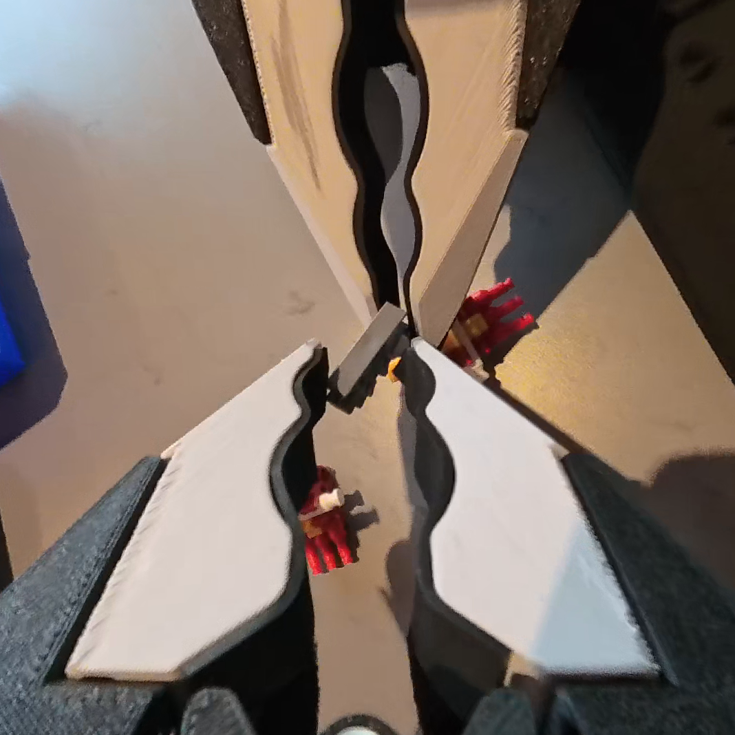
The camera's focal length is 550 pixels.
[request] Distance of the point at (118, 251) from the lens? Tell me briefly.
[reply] The depth is 255 mm.
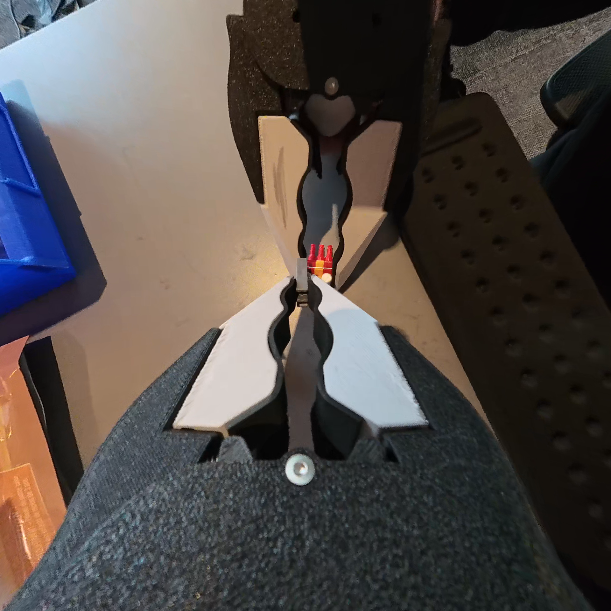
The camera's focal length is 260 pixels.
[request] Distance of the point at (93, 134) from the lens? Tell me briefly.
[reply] The depth is 224 mm.
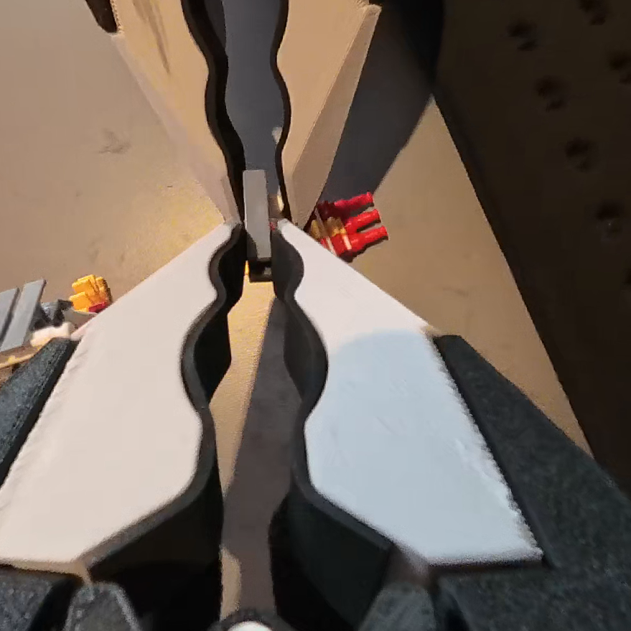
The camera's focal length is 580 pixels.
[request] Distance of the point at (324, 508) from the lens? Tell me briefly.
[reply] The depth is 70 mm.
